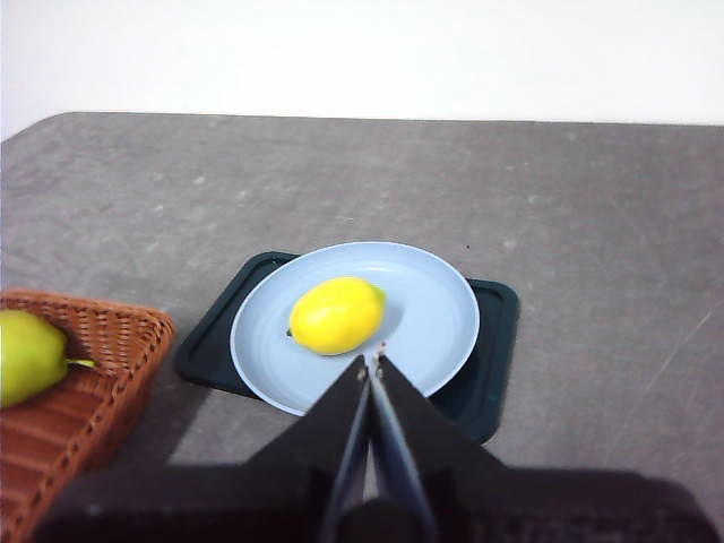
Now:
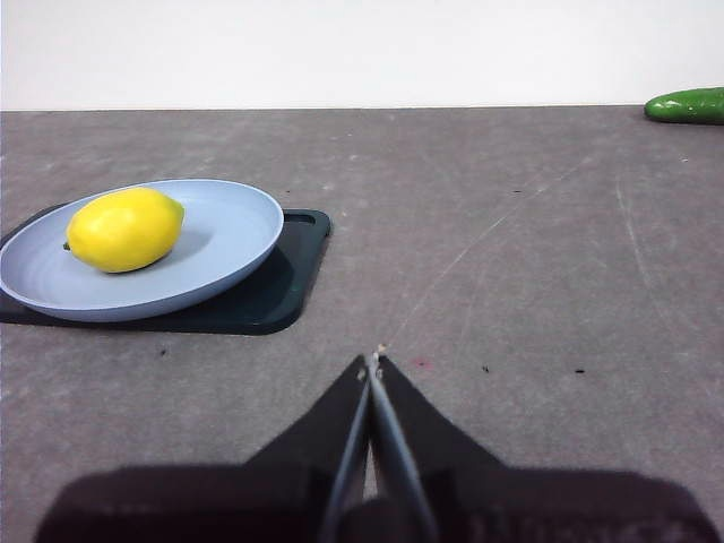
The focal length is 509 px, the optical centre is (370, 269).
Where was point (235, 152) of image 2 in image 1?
[410, 184]
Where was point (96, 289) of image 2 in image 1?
[311, 370]
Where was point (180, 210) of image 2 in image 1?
[383, 301]
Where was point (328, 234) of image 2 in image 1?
[516, 316]
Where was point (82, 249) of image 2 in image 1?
[302, 340]
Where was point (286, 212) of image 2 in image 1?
[473, 284]
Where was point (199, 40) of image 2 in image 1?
[374, 52]
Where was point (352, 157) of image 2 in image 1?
[532, 199]
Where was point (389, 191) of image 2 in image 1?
[577, 256]
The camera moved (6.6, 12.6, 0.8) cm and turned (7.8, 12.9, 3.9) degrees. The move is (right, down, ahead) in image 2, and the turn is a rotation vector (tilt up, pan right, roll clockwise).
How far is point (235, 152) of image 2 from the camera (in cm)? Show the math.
Same point in image 1: (410, 184)
Lens distortion: small
Without the rotation = (410, 184) rotated by (-7.8, -12.9, -3.9) degrees = (291, 255)
Disparity in y = 255 − 152 = 103 px
Pixels from centre = 255 − 269 = -14 px
Depth = (focal length × move down − pixels from centre × move ahead) ÷ disparity = (509 × 12.6 − (-14) × 0.8) ÷ 103 = (6413.4 − (-11.2)) ÷ 103 = 6424.6 ÷ 103 = 62.4 cm
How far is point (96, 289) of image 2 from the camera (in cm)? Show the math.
Same point in image 1: (311, 370)
Lens distortion: small
Without the rotation = (311, 370) rotated by (-7.8, -12.9, -3.9) degrees = (195, 461)
Disparity in y = 461 − 289 = 172 px
Pixels from centre = 461 − 269 = 192 px
Depth = (focal length × move down − pixels from centre × move ahead) ÷ disparity = (509 × 12.6 − 192 × 0.8) ÷ 172 = (6413.4 − 153.6) ÷ 172 = 6259.8 ÷ 172 = 36.4 cm
